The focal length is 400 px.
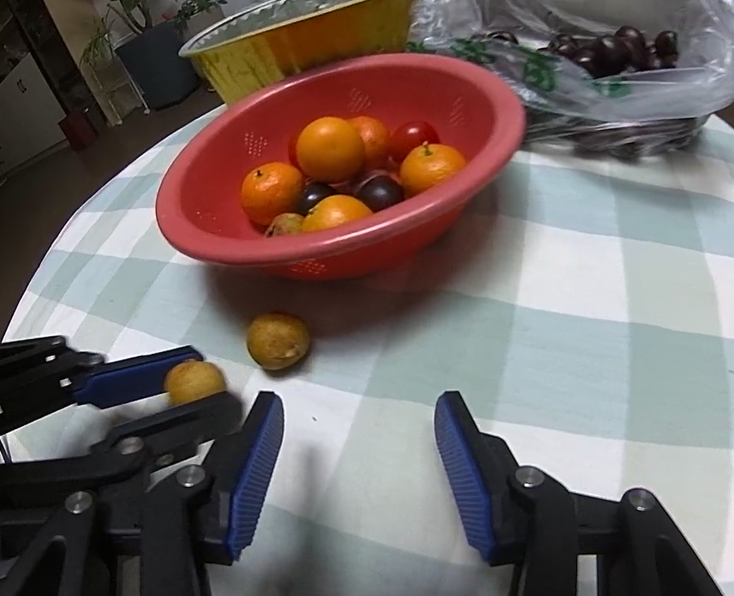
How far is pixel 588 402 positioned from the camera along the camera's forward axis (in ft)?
0.432

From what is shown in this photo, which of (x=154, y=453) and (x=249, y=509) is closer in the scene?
(x=249, y=509)

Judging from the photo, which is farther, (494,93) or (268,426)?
(494,93)

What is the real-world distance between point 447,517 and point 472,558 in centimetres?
1.8

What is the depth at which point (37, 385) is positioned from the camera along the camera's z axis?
117 mm

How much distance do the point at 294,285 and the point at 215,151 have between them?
0.356ft

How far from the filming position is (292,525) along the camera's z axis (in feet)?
0.422

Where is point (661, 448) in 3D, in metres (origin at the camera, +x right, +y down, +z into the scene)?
(0.112, 0.056, 0.111)

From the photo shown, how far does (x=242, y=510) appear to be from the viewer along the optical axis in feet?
0.242

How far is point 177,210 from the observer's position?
0.578 ft

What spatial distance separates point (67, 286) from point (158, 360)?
205 millimetres

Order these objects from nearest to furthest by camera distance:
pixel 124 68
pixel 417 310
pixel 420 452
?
pixel 420 452 < pixel 417 310 < pixel 124 68

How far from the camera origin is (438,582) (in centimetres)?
10.6

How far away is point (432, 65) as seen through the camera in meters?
0.217

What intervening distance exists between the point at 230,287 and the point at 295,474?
115 mm

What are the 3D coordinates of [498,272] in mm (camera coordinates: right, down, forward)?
(62, -12, 179)

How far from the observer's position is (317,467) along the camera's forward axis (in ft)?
0.465

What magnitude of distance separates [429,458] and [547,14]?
355 millimetres

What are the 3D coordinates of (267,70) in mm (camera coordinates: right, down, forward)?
(-73, -172, 257)

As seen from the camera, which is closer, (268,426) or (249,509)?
(249,509)

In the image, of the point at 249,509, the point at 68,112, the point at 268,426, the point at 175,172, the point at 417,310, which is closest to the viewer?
the point at 249,509

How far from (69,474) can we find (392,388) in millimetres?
121

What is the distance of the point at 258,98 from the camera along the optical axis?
0.244 m
